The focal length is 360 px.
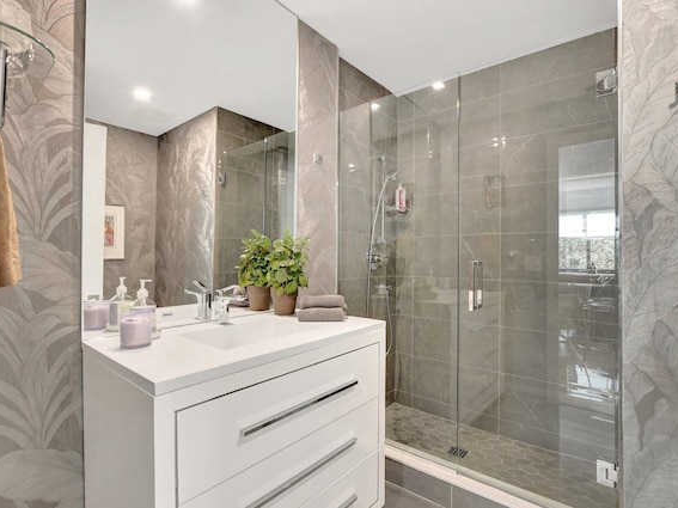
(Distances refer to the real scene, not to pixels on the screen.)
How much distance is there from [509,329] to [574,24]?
5.59ft

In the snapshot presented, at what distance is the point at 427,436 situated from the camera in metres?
2.21

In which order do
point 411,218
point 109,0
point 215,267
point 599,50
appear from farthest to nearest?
1. point 411,218
2. point 599,50
3. point 215,267
4. point 109,0

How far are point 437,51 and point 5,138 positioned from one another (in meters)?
2.11

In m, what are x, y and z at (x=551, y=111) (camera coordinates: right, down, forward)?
(1.21, -0.81, 2.05)

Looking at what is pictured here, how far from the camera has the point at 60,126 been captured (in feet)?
3.54

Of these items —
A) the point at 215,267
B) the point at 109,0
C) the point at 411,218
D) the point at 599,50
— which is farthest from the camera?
the point at 411,218

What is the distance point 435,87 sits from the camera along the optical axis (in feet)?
7.96

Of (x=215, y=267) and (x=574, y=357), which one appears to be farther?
(x=574, y=357)

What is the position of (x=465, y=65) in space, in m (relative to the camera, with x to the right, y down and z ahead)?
(0.81, -1.21, 2.31)

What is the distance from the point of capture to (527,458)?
6.46ft

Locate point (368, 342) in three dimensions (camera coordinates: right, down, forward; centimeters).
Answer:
(12, 36, 146)

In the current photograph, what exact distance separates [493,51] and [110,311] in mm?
2399

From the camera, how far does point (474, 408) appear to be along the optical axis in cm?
226

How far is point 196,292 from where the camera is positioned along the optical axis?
1.51m

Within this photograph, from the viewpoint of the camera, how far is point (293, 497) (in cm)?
111

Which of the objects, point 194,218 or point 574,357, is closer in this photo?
point 194,218

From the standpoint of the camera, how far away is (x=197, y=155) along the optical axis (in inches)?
58.5

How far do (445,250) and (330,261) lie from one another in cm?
83

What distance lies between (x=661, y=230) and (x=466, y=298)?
1.13 meters

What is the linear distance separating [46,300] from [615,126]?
2527mm

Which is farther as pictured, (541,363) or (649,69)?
(541,363)

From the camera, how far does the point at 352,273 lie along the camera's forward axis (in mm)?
2262
